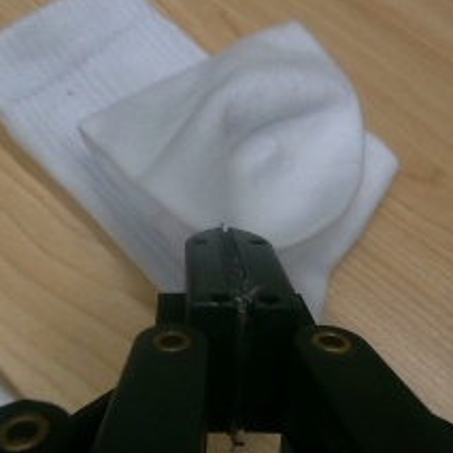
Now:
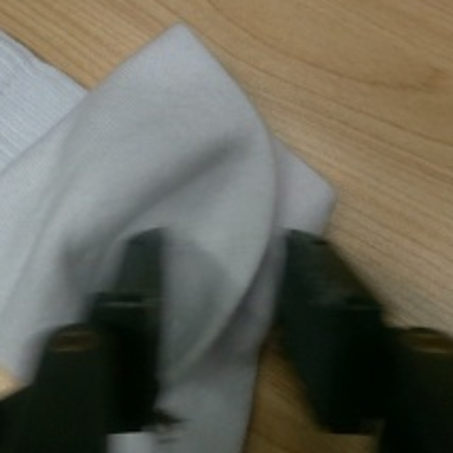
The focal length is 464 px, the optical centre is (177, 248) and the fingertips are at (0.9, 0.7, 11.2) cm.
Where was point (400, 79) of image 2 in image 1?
[412, 170]
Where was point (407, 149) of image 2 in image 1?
[414, 227]
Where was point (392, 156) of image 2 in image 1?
[402, 230]
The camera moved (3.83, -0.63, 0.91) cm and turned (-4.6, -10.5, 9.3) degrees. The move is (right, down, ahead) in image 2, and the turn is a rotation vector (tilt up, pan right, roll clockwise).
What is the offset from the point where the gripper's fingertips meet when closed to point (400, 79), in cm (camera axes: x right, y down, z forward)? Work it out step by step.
Match in image 1: (412, 170)
Lens distortion: small
Corrected for the turn = (412, 170) rotated by (4.6, 10.5, -9.3) degrees = (516, 69)
Parallax in x = 516 - 400 = 116 px
Pixels from centre = 516 - 177 = 339 px
Depth = (focal length × move right - pixels from centre × move ahead) / parallax = (464 × 3.83 - 339 × 0.91) / 116 = (1777.12 - 308.49) / 116 = 1468.63 / 116 = 12.7 cm
Right of the camera = (x - centre x) × depth / focal length = (400 - 177) × 12.7 / 464 = 6.1 cm
Down from the camera = (y - centre y) × depth / focal length = (79 - 248) × 12.7 / 464 = -4.6 cm
Offset = (right, down, depth) - fingertips = (6.1, -4.6, 12.7) - (0.9, 0.7, 11.2) = (5.2, -5.3, 1.5) cm
Is that point where the fingertips would close? no
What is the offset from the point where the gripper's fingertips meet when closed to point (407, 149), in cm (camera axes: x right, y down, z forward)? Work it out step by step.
Match in image 1: (414, 227)
Lens distortion: small
Corrected for the turn = (414, 227) rotated by (4.6, 10.5, -9.3) degrees = (526, 134)
Parallax in x = 526 - 407 = 119 px
Pixels from centre = 526 - 177 = 349 px
Depth = (focal length × move right - pixels from centre × move ahead) / parallax = (464 × 3.83 - 349 × 0.91) / 119 = (1777.12 - 317.59) / 119 = 1459.53 / 119 = 12.3 cm
Right of the camera = (x - centre x) × depth / focal length = (407 - 177) × 12.3 / 464 = 6.1 cm
Down from the camera = (y - centre y) × depth / focal length = (149 - 248) × 12.3 / 464 = -2.6 cm
Offset = (right, down, depth) - fingertips = (6.1, -2.6, 12.3) - (0.9, 0.7, 11.2) = (5.2, -3.3, 1.1) cm
Is that point where the fingertips would close? no
